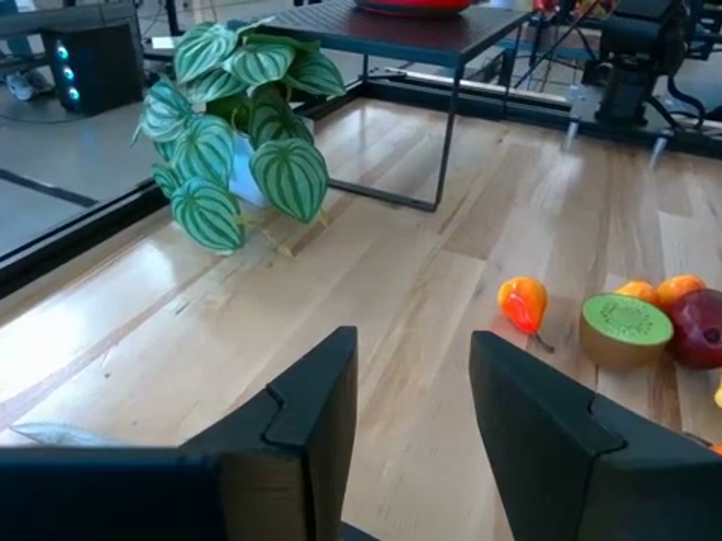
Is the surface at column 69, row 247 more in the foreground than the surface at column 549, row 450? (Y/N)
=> N
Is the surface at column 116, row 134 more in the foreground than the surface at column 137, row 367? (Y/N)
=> N
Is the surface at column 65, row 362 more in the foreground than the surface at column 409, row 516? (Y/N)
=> N
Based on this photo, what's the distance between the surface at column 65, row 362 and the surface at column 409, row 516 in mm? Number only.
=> 207
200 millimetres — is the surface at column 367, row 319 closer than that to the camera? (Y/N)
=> N
